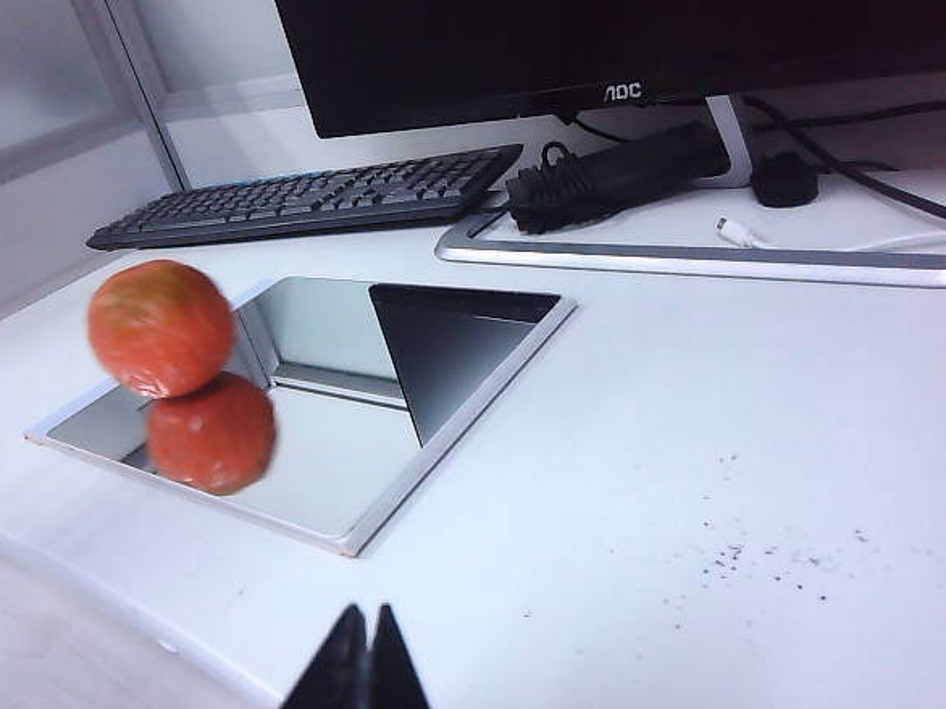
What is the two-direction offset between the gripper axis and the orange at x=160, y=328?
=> Left: 5.5 inches, down: 4.5 inches
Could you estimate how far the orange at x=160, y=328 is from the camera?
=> 14.9 inches
